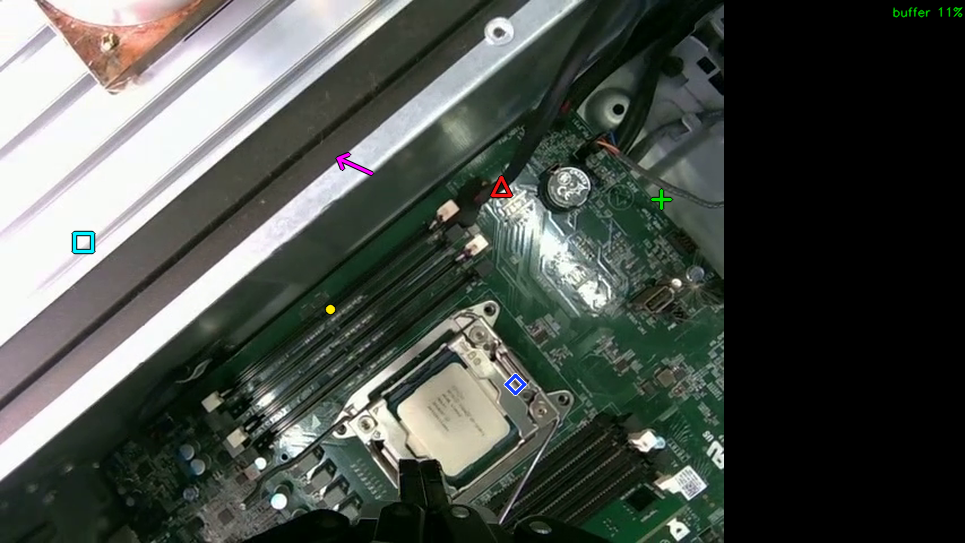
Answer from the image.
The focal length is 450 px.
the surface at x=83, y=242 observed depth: 10 in
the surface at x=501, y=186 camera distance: 7 in
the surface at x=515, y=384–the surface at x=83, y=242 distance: 10 in
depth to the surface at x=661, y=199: 9 in
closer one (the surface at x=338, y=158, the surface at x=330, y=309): the surface at x=338, y=158
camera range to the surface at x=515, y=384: 8 in
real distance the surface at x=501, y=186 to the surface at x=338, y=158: 5 in
